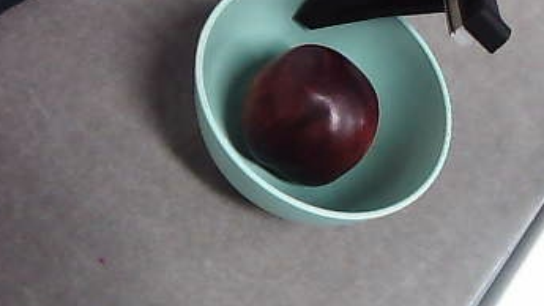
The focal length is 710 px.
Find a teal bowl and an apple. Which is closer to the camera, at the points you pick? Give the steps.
Teal bowl: at (249, 29), depth ~ 33.6 cm
Apple: at (312, 109), depth ~ 30.4 cm
Compare the depths: 30.4 < 33.6
Closer to the camera: apple
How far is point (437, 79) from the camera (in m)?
0.344
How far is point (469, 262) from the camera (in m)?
0.383
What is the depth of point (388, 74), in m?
0.359
